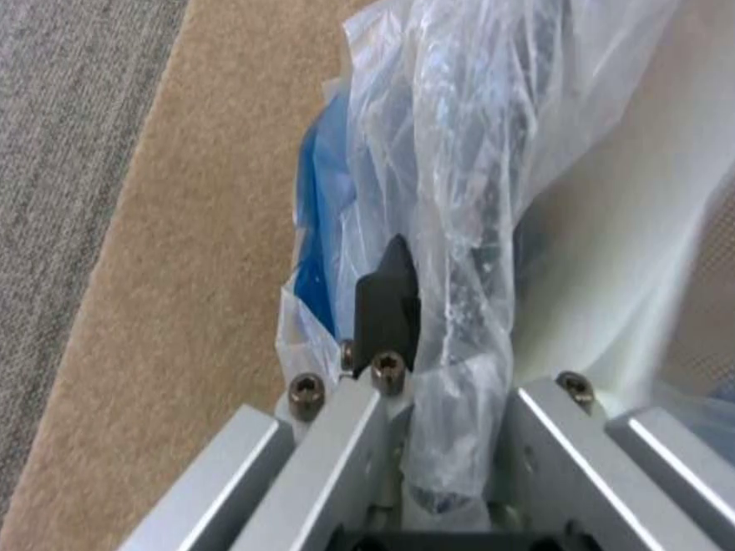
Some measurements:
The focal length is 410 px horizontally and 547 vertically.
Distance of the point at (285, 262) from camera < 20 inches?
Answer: Yes
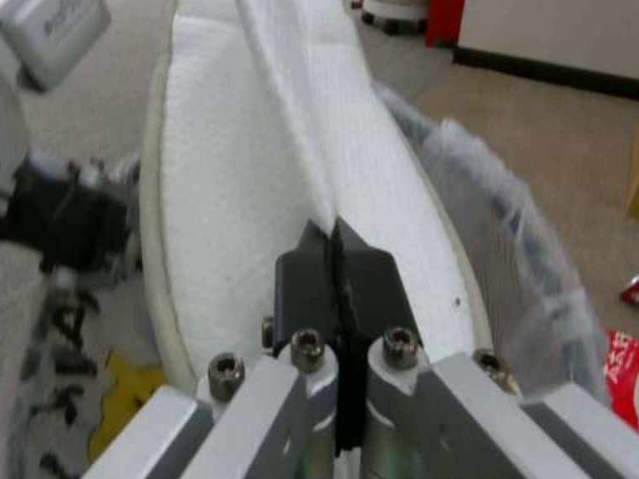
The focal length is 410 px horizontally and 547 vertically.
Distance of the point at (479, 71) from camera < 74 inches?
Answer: Yes
